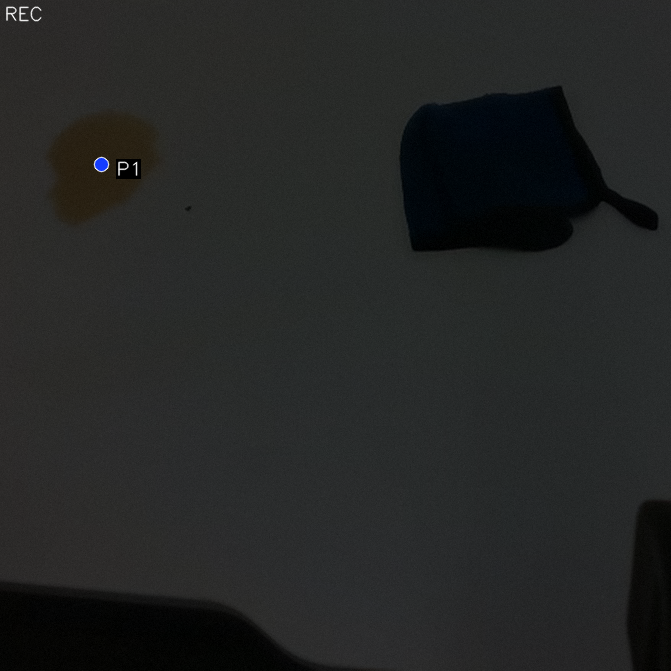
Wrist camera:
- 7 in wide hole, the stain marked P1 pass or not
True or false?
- True
